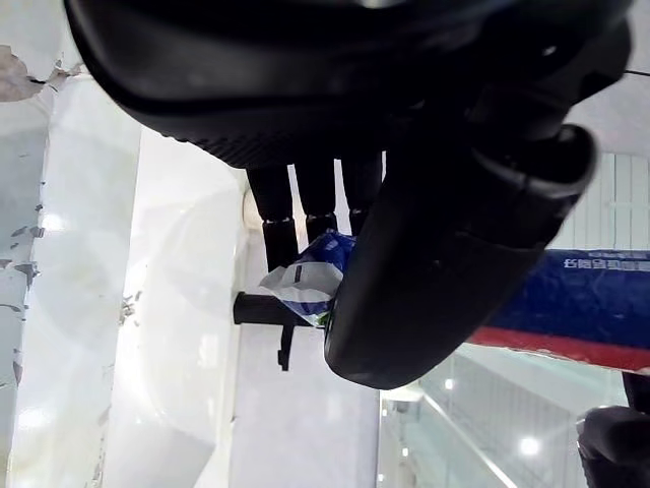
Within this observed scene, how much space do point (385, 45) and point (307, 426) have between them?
2.259 feet

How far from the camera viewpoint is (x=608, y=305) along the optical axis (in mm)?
76

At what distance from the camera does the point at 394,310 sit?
6.2 centimetres

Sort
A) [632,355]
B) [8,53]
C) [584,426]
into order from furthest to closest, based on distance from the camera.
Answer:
[8,53], [584,426], [632,355]

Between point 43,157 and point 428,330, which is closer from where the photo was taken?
point 428,330

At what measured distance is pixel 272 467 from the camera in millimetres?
609

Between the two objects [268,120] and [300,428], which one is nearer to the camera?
[268,120]

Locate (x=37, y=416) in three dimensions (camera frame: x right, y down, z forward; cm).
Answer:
(-11.5, 6.2, 11.7)

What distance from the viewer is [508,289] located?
0.176 ft

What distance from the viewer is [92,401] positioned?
14.8 cm

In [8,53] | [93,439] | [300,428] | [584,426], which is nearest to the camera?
[584,426]

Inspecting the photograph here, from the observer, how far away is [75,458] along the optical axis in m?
0.136

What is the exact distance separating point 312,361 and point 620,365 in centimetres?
59.6

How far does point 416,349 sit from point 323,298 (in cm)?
3.5

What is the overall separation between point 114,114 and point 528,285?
0.196 m

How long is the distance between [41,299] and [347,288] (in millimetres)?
131

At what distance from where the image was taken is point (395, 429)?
0.612 metres

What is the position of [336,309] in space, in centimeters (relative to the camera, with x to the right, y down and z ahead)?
(0.0, 1.4, 7.8)

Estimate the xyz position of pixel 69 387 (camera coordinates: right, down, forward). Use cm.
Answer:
(-11.6, 5.8, 13.4)

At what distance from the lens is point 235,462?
0.606 meters

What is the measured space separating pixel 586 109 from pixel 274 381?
34.44 inches

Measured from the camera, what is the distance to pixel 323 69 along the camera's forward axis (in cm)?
4.7

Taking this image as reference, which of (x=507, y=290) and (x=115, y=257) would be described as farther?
(x=115, y=257)
